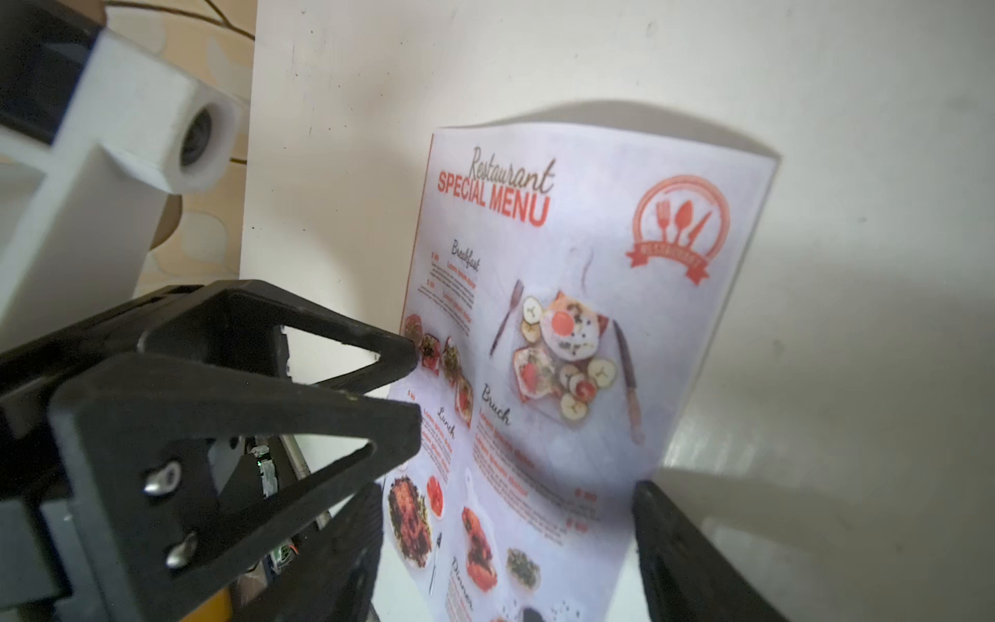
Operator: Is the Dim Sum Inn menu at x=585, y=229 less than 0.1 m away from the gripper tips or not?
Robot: Yes.
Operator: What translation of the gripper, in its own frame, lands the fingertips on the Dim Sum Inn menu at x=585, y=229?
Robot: 0.024 m right, then 0.059 m up, then 0.043 m forward.
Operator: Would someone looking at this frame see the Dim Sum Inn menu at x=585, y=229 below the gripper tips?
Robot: No.
